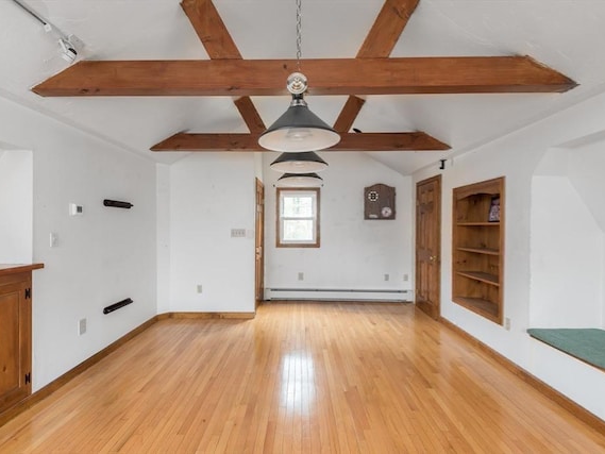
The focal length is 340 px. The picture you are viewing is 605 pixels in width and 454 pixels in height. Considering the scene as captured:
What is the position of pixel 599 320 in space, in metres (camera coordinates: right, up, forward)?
(2.67, -0.84, 3.11)

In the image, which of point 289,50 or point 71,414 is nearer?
point 71,414

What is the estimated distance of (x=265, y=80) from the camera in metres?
2.41

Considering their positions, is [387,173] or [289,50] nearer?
[289,50]

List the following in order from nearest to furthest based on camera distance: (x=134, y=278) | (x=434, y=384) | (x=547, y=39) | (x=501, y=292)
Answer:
(x=547, y=39) → (x=434, y=384) → (x=501, y=292) → (x=134, y=278)

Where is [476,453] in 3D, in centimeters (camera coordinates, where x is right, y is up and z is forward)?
(108, -141, 214)

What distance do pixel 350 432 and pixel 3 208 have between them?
3115 millimetres

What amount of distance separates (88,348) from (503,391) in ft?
12.8

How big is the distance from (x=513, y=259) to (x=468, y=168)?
1358 millimetres

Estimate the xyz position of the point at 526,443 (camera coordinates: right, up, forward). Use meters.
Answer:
(1.46, -1.42, 2.24)

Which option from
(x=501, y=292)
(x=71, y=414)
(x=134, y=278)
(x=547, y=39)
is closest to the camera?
(x=547, y=39)

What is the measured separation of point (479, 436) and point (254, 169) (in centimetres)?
420

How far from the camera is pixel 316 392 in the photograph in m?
2.88

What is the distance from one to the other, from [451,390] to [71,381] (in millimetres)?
3387

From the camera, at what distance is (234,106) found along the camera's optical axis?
435 centimetres

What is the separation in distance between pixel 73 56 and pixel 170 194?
308 centimetres

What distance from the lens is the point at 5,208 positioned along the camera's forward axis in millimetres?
2627

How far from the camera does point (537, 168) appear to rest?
305cm

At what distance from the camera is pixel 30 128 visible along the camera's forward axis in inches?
103

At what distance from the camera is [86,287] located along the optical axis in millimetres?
3351

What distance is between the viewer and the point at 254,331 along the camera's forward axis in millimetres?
4565

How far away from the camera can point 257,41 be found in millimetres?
3024

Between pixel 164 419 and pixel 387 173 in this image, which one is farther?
pixel 387 173
